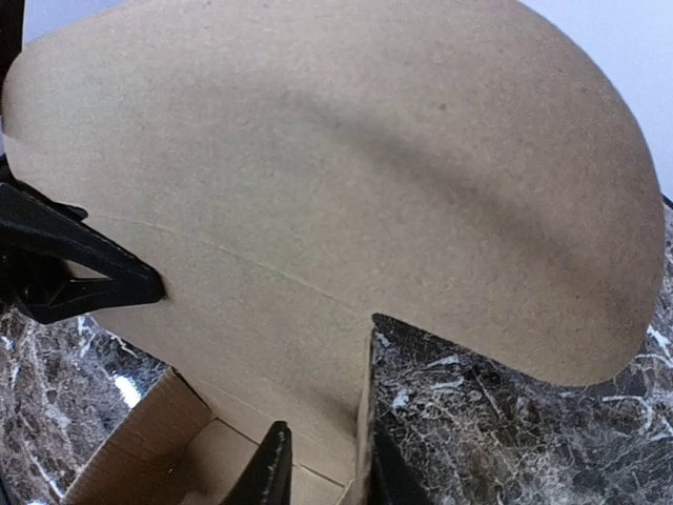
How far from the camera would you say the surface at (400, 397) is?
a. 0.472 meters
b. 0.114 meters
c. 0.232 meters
c

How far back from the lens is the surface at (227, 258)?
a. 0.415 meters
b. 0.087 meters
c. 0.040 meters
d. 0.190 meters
b

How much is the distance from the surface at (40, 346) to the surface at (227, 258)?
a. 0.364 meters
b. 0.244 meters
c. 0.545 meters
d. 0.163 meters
a

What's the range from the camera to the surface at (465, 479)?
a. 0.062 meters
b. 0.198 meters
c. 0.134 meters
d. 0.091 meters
b

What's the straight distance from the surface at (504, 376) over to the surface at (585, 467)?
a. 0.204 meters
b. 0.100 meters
b

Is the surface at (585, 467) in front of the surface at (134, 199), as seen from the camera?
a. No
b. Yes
a

